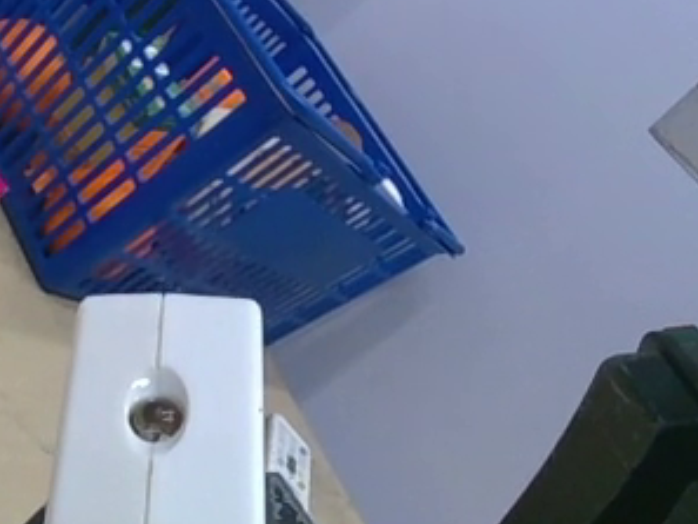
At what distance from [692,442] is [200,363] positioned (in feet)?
0.34

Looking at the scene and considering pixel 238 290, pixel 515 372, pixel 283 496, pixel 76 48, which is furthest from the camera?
pixel 515 372

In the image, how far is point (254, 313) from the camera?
94mm

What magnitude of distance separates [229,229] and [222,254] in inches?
1.47

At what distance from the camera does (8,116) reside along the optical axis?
60.6cm

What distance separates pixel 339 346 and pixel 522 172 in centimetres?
23.6

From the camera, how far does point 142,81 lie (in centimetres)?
55.9

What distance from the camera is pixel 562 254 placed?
2.776 ft

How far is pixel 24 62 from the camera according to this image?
604 mm

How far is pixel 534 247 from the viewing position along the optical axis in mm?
858

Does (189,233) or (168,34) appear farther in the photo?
(189,233)

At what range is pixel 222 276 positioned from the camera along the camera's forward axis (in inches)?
26.20

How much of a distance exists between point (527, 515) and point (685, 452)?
3.3 centimetres

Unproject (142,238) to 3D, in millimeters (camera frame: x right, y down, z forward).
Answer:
(-129, -15, 564)

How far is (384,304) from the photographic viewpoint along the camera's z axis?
90.0 centimetres

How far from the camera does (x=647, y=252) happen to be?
0.82m

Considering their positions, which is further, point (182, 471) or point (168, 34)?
point (168, 34)

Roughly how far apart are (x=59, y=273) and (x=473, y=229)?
0.44 metres

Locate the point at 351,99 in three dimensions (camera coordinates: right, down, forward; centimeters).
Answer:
(0.0, -15.3, 89.8)

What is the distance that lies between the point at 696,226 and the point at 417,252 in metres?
0.23

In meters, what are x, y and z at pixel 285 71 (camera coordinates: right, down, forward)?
(-0.065, -0.187, 0.925)

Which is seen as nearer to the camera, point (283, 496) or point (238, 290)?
point (283, 496)

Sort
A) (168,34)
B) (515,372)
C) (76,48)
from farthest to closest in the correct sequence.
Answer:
(515,372)
(76,48)
(168,34)
